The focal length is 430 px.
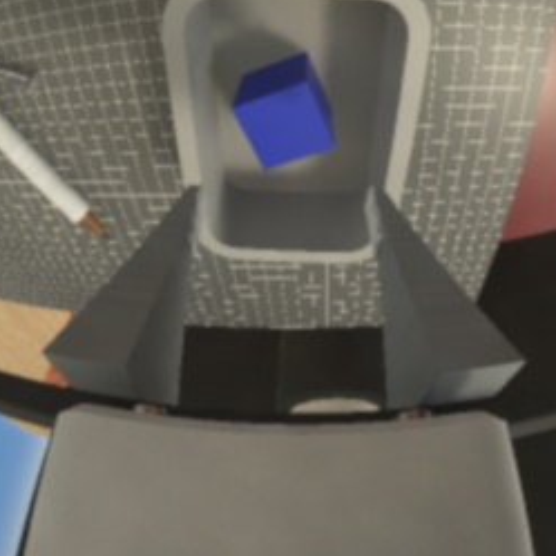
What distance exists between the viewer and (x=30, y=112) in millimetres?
157

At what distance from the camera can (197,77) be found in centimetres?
11.4

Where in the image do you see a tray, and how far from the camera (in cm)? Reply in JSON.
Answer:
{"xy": [347, 72], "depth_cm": 13.3}

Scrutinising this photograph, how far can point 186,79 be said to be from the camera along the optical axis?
105mm

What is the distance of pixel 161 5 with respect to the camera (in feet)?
0.391

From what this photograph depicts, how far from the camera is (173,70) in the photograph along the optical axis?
0.337 ft

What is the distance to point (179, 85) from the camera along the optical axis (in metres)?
0.107

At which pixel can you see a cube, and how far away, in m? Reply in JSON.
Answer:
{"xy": [284, 112], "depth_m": 0.120}

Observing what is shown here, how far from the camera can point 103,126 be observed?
6.30 inches

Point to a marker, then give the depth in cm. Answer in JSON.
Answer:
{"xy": [30, 161], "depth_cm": 16.6}

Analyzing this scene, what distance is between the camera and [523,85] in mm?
133
